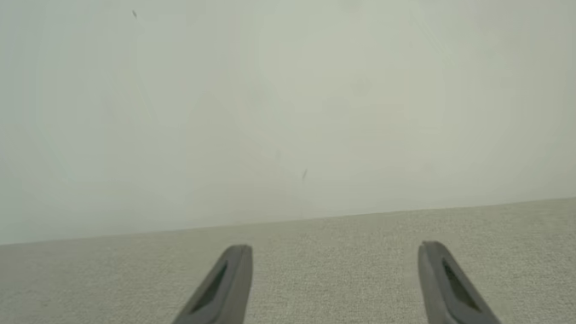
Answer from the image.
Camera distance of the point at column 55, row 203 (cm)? The depth is 75.5 centimeters.
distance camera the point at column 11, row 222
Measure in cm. I'd estimate 79.1 centimeters.
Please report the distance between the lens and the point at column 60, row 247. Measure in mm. Depth: 536 millimeters.
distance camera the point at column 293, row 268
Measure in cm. 37.2 centimeters.
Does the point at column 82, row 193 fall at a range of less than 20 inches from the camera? No.
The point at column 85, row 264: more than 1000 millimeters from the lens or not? No.
